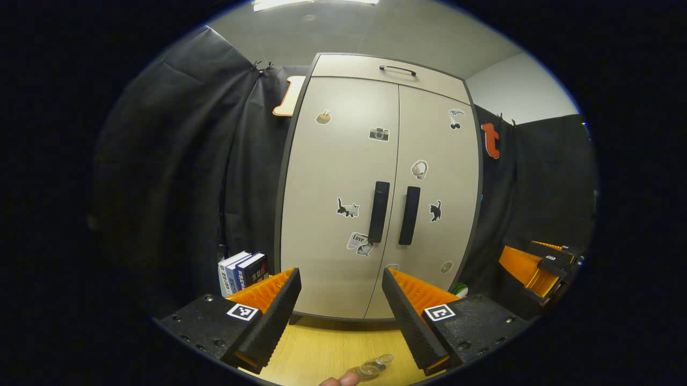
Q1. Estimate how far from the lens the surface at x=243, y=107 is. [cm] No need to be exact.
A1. 67 cm.

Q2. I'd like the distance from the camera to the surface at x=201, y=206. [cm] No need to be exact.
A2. 56 cm.

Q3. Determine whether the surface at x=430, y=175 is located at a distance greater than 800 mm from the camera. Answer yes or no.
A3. No.

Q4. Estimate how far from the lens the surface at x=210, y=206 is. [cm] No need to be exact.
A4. 60 cm.

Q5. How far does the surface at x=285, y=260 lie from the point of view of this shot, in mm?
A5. 386 mm.

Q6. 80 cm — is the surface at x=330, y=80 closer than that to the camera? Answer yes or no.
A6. Yes.

